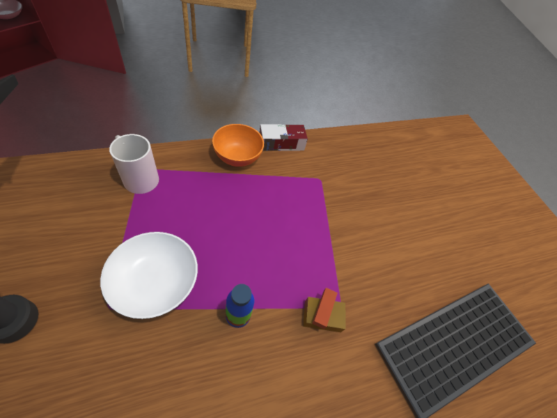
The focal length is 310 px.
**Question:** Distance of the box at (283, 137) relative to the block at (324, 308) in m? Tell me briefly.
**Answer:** About 0.422 m apart.

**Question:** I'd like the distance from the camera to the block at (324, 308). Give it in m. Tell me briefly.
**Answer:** The depth is 0.552 m.

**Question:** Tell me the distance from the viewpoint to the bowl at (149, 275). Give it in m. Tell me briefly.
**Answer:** It's about 0.579 m away.

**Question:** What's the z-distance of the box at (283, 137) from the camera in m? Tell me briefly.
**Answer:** I'd estimate 0.776 m.

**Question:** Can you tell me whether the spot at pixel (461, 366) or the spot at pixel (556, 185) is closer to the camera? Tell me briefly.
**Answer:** the spot at pixel (461, 366)

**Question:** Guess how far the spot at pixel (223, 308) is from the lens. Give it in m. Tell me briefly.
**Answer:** It's roughly 0.569 m from the lens.

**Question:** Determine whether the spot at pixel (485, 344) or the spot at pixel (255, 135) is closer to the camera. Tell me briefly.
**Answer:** That's the spot at pixel (485, 344).

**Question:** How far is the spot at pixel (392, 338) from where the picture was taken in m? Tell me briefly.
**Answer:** The depth is 0.572 m.

